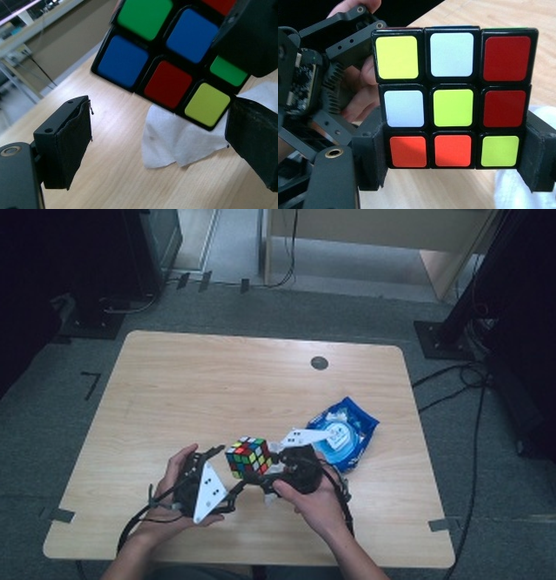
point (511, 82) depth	3 inches
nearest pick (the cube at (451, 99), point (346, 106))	The cube at (451, 99)
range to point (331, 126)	5 inches
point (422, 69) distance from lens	3 inches
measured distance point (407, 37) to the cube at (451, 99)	1 inch
